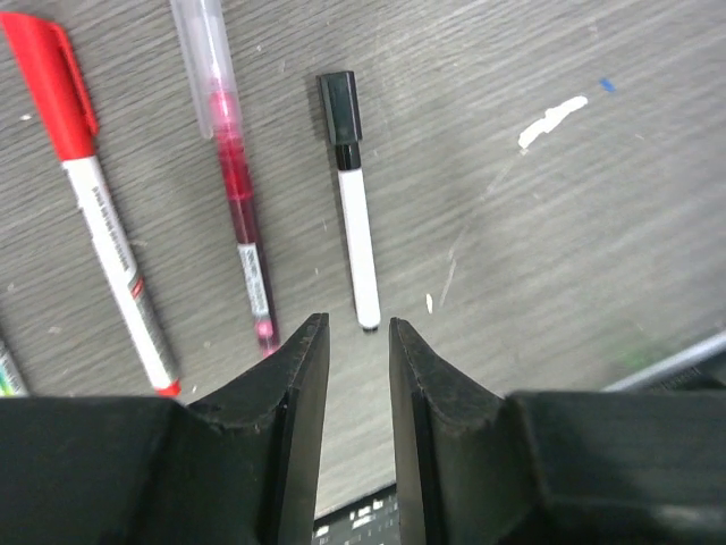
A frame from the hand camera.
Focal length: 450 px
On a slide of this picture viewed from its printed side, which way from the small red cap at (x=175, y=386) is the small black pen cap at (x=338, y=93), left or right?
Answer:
Right.
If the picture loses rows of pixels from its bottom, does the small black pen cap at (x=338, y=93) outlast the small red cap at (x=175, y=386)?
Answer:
Yes.
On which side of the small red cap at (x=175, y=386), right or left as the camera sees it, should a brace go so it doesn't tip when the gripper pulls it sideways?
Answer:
Right.
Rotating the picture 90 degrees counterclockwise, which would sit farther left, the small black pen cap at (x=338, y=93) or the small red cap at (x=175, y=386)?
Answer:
The small black pen cap.
